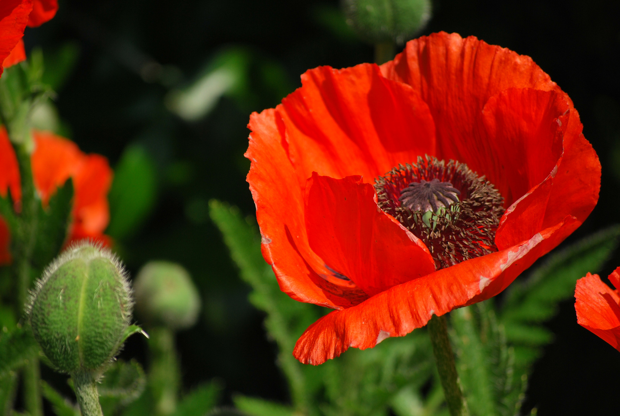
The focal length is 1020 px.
Query: Report the depth value at the out-of-focus leaf at pixel (267, 294). Answer in a sentence.
Result: In camera coordinates, the out-of-focus leaf at pixel (267, 294) has a depth of 0.431 m.
Query: distance camera the poppy petal at pixel (417, 300)
Answer in a sentence.
Result: Along the camera's viewing axis, the poppy petal at pixel (417, 300) is 0.296 m out.
Query: The poppy petal at pixel (417, 300) — real length? Answer in a sentence.
Result: In the real world, the longest dimension of the poppy petal at pixel (417, 300) is about 0.089 m.
